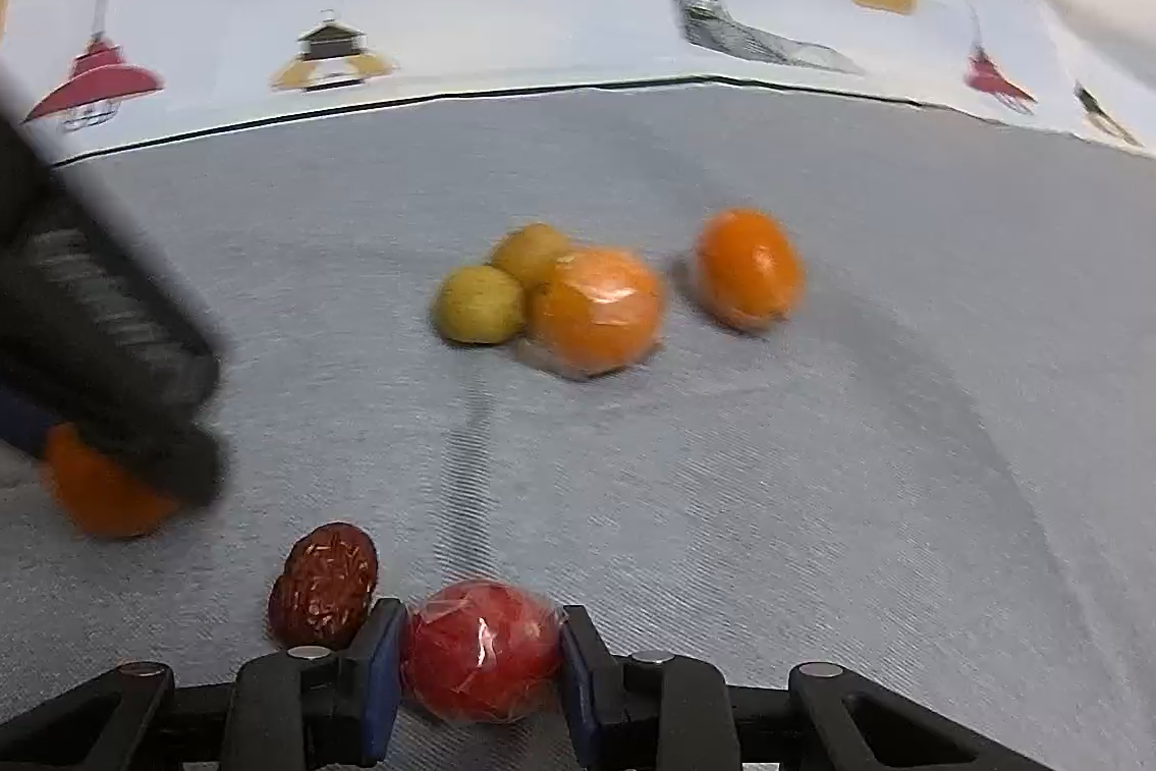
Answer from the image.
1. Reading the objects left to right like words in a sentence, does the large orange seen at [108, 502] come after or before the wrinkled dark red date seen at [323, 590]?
before
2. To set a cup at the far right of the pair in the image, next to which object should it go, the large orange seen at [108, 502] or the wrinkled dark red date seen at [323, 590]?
the wrinkled dark red date
